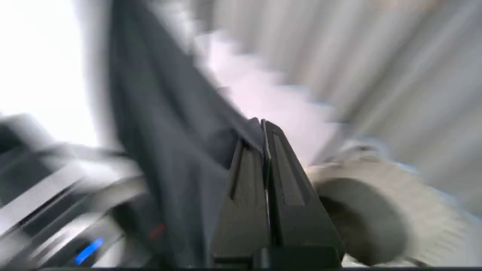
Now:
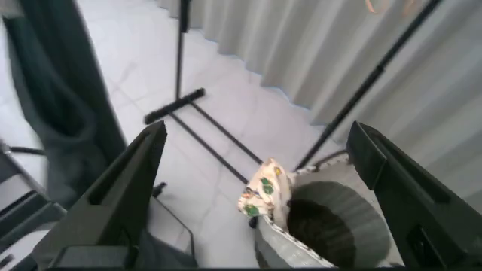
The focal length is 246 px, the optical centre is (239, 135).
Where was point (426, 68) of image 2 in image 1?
[450, 61]
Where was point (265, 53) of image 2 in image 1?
[282, 51]
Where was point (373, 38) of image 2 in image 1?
[392, 32]
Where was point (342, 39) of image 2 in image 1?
[360, 35]
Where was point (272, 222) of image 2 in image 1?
hidden
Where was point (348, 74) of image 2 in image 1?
[366, 69]
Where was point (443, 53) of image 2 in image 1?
[469, 45]
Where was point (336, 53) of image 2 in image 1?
[354, 48]
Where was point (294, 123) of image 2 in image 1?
[311, 120]
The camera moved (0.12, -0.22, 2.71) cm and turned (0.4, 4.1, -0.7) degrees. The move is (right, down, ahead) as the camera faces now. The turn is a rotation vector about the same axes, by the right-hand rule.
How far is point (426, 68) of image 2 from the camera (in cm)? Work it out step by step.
Match in image 1: (450, 61)
Lens distortion: small
Corrected for the turn = (450, 61) rotated by (-0.4, -4.1, 0.7) degrees = (422, 69)
Parallax in x = 422 - 426 = -4 px, too small to triangulate
Estimated depth ≈ 103.0 cm
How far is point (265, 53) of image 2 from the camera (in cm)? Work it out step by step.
Match in image 1: (282, 51)
Lens distortion: small
Corrected for the turn = (282, 51) rotated by (-0.4, -4.1, 0.7) degrees = (265, 54)
Parallax in y = 54 - 53 = 1 px, too small to triangulate
Estimated depth ≈ 157.2 cm
